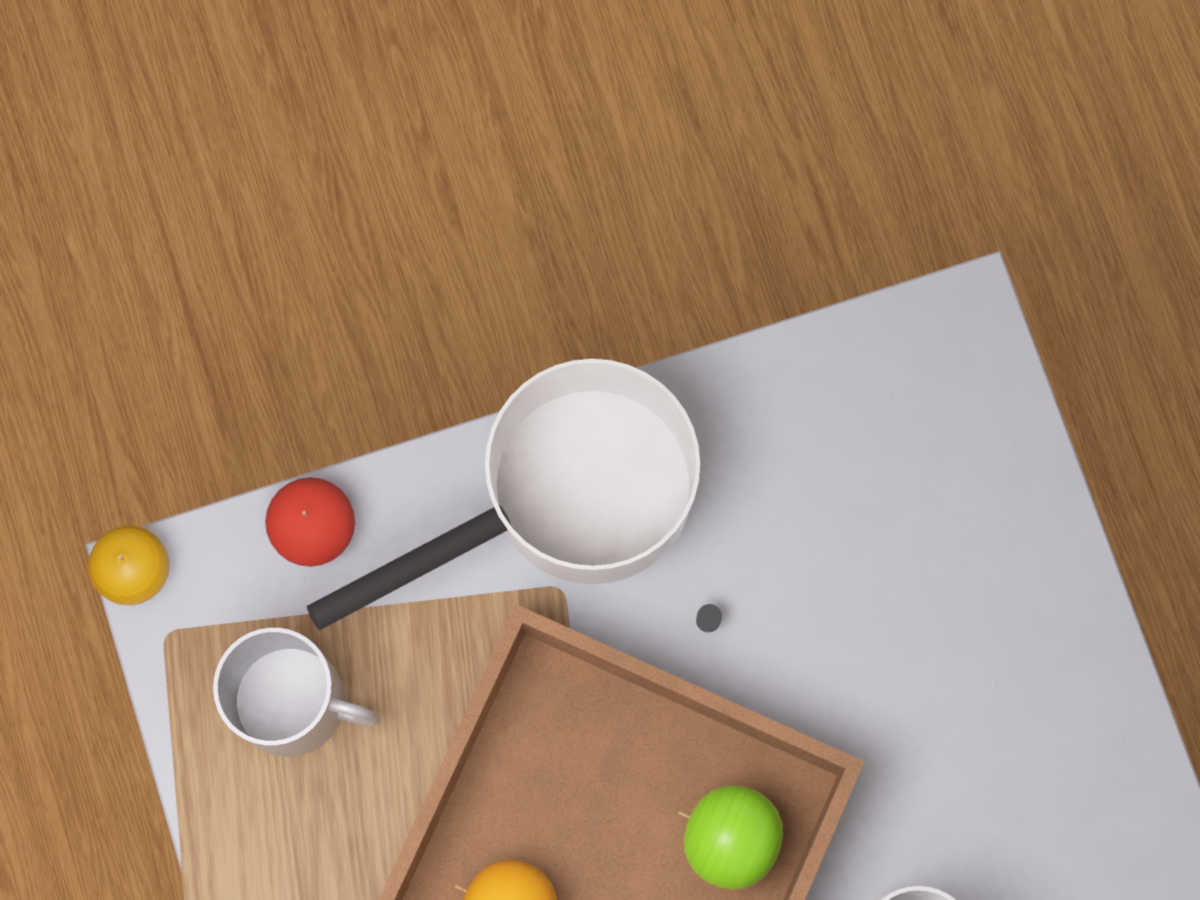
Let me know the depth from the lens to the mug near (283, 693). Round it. 208 centimeters
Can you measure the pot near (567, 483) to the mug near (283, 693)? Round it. 29 centimeters
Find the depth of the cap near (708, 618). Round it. 207 centimeters
